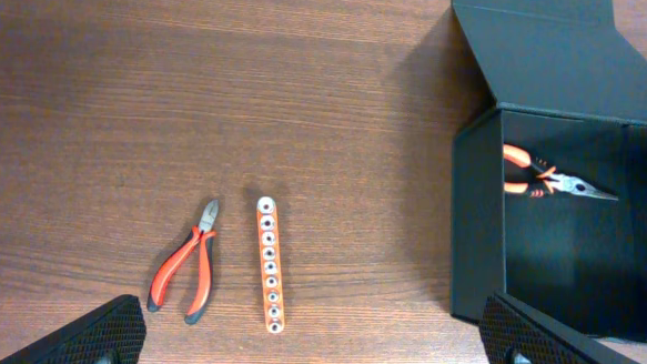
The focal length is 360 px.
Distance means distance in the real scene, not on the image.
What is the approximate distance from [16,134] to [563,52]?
1.862 ft

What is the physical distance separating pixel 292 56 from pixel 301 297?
0.819 ft

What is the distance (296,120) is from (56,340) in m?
0.32

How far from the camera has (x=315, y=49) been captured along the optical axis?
15.46 inches

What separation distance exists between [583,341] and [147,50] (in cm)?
41.9

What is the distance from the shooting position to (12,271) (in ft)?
1.02

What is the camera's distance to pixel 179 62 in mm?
372

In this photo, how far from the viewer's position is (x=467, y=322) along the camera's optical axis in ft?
1.05

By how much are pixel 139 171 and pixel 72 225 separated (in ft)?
0.25

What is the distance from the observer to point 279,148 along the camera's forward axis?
363mm

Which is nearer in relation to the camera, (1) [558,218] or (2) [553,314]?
(2) [553,314]

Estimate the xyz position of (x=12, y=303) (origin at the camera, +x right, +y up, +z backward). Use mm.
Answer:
(-272, -106, -305)

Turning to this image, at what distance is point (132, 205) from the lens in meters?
0.34

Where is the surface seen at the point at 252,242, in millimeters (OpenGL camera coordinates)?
(-67, -57, -339)

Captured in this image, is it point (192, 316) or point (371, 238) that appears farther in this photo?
point (371, 238)

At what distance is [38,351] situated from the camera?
0.204 feet

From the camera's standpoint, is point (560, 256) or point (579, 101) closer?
point (579, 101)

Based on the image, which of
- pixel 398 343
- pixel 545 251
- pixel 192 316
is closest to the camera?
pixel 192 316

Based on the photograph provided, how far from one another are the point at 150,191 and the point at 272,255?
134 millimetres

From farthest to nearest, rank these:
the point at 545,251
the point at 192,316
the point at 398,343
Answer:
1. the point at 545,251
2. the point at 398,343
3. the point at 192,316

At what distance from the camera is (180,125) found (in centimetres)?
35.7

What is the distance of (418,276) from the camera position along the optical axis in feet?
1.14

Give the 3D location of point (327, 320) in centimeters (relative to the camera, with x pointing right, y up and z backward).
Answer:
(0.4, -12.7, -33.0)
